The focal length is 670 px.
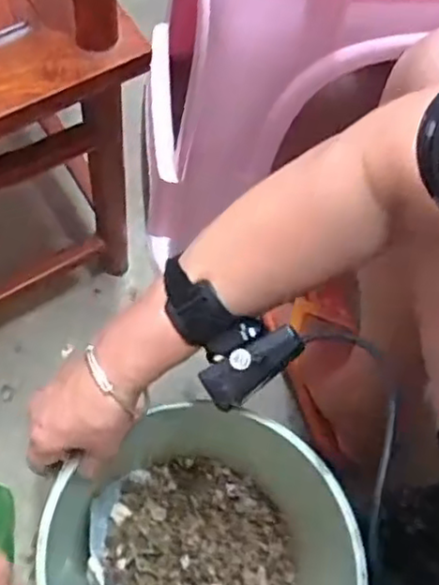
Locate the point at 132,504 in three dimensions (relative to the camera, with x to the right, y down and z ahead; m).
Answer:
(-0.085, 0.201, 0.646)

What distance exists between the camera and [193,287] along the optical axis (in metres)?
0.43

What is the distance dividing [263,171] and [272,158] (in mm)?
18

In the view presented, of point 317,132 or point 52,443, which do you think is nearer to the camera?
point 52,443

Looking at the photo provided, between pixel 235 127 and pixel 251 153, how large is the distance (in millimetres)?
28

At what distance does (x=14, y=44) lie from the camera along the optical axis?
465 millimetres

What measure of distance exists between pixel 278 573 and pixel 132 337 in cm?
31.4

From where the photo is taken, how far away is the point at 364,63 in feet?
1.72

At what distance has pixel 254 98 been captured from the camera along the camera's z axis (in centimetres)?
59.2

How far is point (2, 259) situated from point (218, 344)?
0.48 meters

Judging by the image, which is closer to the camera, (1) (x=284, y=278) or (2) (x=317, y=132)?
(1) (x=284, y=278)

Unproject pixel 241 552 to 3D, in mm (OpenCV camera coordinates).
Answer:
(16, 232, 626)

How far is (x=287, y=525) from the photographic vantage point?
0.65 metres

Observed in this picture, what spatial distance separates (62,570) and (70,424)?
0.24 m

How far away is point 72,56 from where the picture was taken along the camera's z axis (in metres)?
0.47

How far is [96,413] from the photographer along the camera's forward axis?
460 millimetres

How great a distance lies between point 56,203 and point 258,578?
0.47m

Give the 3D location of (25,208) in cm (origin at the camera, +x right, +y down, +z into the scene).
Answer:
(-24.1, -10.5, 80.3)

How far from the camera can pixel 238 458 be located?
670 millimetres

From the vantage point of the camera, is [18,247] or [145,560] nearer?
[145,560]

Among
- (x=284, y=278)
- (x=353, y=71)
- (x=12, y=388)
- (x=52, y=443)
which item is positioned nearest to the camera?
(x=284, y=278)

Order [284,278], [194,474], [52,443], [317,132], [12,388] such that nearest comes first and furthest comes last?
[284,278] < [52,443] < [317,132] < [194,474] < [12,388]

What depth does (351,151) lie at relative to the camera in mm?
388
